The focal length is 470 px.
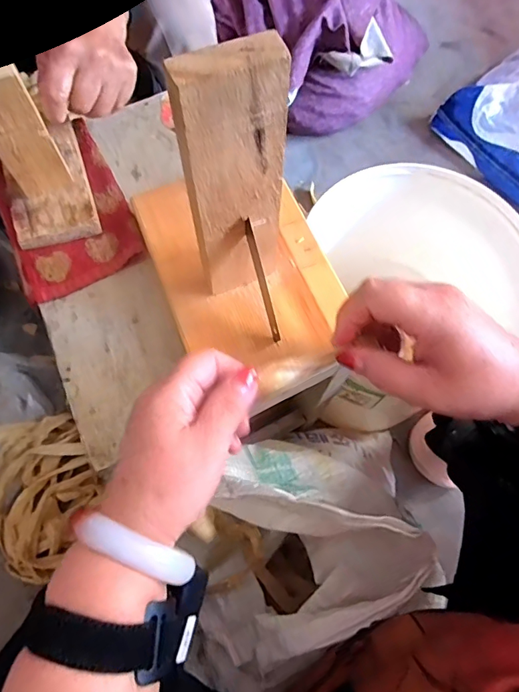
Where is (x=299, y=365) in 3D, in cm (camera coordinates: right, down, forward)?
(2.5, 1.2, 29.2)

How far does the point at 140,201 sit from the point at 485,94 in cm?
91.1

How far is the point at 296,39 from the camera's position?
91.7 cm

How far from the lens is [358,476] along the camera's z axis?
0.565 meters

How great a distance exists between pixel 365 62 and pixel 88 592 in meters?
1.003

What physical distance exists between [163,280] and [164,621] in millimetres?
249

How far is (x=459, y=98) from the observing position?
1.017 metres

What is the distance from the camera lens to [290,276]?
0.396 m

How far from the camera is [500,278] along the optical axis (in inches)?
24.58

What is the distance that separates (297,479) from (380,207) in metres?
0.410

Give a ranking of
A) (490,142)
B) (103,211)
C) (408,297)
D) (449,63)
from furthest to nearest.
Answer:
(449,63), (490,142), (103,211), (408,297)

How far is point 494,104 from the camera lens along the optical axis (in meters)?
0.998

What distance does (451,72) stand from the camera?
117.2 centimetres

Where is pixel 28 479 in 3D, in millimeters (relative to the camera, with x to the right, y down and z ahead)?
(-365, 211, 740)

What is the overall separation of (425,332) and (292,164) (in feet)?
2.844

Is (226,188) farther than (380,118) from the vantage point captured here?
No

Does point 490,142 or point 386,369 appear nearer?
point 386,369

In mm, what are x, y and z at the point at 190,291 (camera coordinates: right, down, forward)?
(-56, -45, 386)

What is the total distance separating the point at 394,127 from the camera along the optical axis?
108.0 cm

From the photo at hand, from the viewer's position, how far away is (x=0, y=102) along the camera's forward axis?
1.120 ft

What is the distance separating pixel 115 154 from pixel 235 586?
0.491 meters

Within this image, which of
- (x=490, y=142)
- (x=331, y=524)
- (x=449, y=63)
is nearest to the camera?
(x=331, y=524)

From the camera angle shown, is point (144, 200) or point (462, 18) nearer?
point (144, 200)
